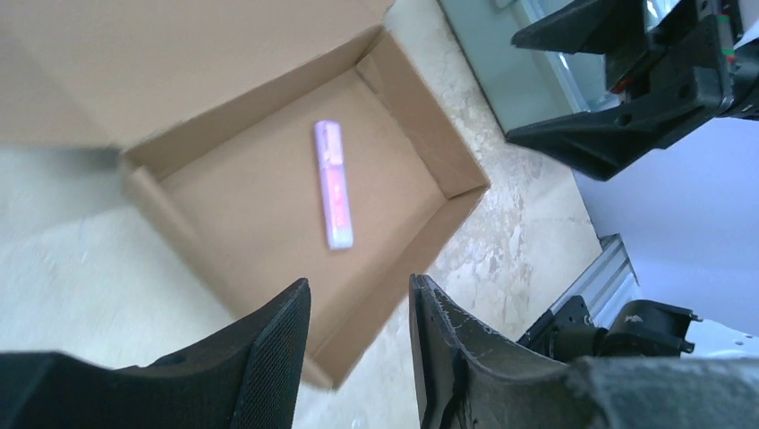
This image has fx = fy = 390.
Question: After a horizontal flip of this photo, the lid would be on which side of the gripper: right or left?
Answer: right

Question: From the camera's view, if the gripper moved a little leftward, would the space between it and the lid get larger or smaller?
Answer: smaller

